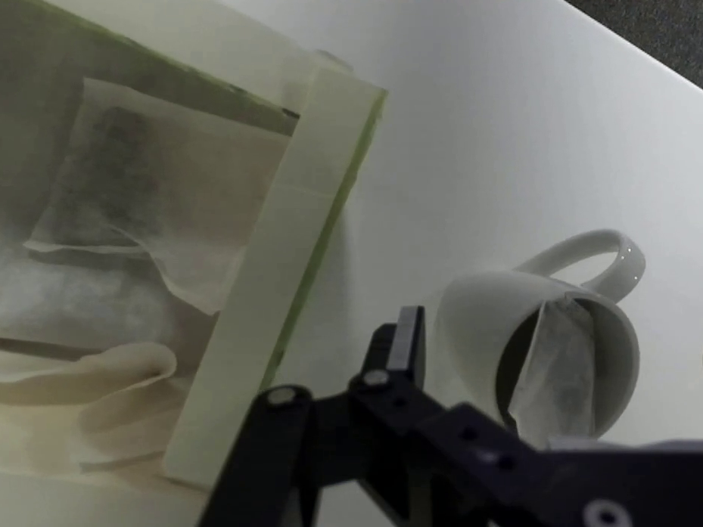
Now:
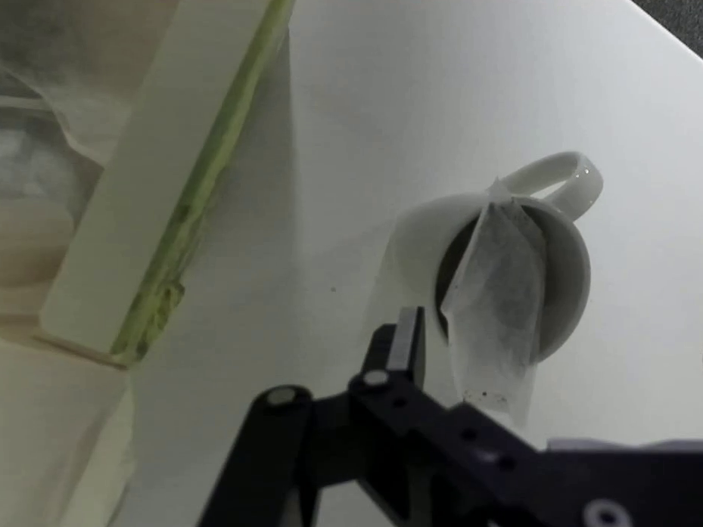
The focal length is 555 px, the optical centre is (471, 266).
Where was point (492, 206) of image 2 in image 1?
[547, 304]
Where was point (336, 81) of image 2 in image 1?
[383, 170]
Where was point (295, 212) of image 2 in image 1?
[352, 295]
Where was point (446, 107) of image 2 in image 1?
[487, 182]
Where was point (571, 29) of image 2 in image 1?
[601, 96]
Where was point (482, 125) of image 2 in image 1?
[521, 195]
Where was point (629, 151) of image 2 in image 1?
[664, 204]
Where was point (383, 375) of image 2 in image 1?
on the gripper
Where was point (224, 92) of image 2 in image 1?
[309, 247]
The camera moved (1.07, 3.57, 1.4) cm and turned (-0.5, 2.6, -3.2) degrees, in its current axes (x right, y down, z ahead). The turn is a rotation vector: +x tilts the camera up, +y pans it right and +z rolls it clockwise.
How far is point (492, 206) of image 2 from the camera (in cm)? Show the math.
In image 1: (547, 304)
Lens distortion: small
Without the rotation = (547, 304) rotated by (0.5, -2.6, 3.2) degrees = (519, 302)
Disparity in y = 302 - 206 = 96 px
Pixels from centre = 302 - 266 = 36 px
Depth = (focal length · move down - pixels from centre · move ahead) / disparity = (555 · 3.57 - 36 · 1.4) / 96 = (1981.35 - 50.4) / 96 = 1930.95 / 96 = 20.1 cm
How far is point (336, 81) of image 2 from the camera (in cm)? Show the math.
In image 1: (383, 170)
Lens distortion: small
Without the rotation = (383, 170) rotated by (0.5, -2.6, 3.2) degrees = (363, 159)
Disparity in y = 159 - 81 = 78 px
Pixels from centre = 159 - 266 = -107 px
Depth = (focal length · move down - pixels from centre · move ahead) / disparity = (555 · 3.57 - (-107) · 1.4) / 78 = (1981.35 - (-149.8)) / 78 = 2131.15 / 78 = 27.3 cm
